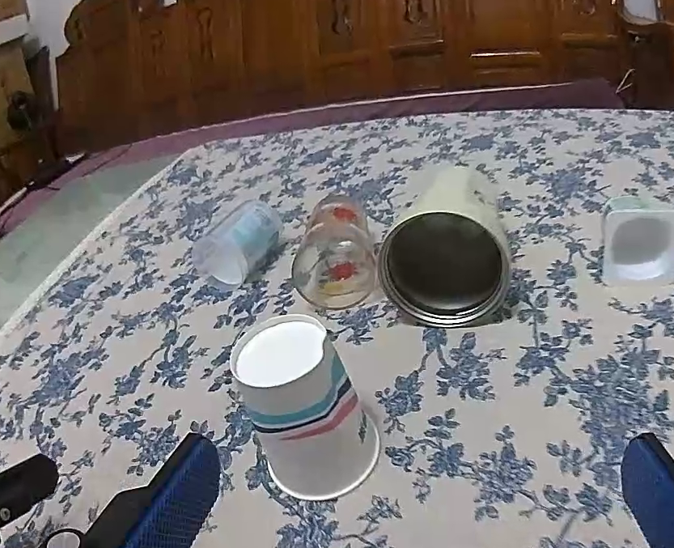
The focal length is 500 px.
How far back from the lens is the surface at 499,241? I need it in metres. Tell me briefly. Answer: Close to 0.307 m.
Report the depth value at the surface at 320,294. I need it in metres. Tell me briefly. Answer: 0.425 m, roughly.
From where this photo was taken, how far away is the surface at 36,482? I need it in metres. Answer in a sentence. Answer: It's about 0.167 m away.
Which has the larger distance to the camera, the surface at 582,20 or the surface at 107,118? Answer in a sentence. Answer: The surface at 107,118 sits farther back.
